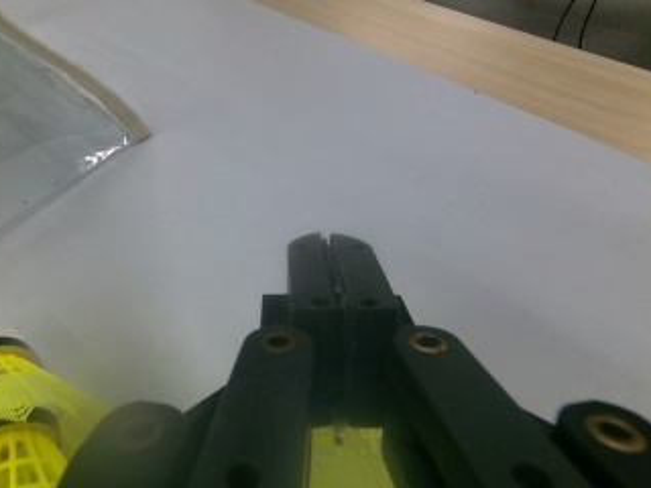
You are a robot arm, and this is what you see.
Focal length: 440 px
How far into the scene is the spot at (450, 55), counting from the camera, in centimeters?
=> 30.3
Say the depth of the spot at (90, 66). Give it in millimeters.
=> 284
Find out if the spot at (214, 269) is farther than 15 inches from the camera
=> No
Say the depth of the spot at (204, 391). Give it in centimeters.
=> 15.7
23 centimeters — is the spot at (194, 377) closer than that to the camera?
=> Yes
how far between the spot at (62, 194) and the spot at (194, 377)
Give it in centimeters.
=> 12.8
